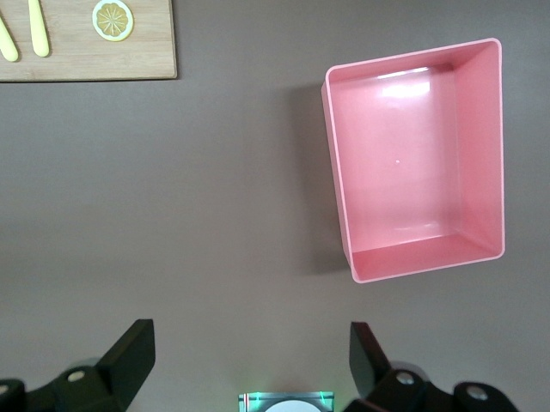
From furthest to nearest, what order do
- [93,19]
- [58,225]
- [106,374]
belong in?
1. [58,225]
2. [93,19]
3. [106,374]

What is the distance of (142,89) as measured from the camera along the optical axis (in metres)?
0.53

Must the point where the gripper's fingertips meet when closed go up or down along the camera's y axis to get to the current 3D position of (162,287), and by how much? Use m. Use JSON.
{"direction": "down", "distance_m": 0.087}

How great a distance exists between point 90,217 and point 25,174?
4.96 inches

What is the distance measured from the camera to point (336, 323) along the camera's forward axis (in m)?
0.64

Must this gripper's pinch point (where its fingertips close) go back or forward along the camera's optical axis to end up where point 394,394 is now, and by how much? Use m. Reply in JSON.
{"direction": "back", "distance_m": 0.068}

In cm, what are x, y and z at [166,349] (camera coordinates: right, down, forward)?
(-21.5, 27.6, 64.1)

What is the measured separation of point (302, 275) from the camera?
2.015 ft

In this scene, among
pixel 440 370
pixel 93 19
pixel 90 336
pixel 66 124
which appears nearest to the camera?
pixel 93 19

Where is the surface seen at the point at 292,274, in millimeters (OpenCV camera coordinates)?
(28, 123, 613)

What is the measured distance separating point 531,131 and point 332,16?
39.4 centimetres

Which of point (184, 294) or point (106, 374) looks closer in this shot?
point (106, 374)

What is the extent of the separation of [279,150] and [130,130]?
0.820 feet

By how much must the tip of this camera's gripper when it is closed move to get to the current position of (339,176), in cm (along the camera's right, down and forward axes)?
(10.2, -10.5, 32.1)

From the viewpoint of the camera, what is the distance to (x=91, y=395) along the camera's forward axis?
9.6 cm

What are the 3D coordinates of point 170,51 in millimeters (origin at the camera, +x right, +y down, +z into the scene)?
(-166, -243, 515)

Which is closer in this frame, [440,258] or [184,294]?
[440,258]

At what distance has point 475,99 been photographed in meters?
0.50

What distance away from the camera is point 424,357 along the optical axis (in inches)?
26.05

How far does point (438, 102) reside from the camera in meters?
0.55

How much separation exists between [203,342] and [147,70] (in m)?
0.49

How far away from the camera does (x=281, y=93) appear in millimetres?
542

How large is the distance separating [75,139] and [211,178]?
23.4cm

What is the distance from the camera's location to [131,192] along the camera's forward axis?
22.47 inches

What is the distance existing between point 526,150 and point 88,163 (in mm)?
753

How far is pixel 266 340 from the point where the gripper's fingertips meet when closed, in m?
0.52

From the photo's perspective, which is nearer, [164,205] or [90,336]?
[164,205]
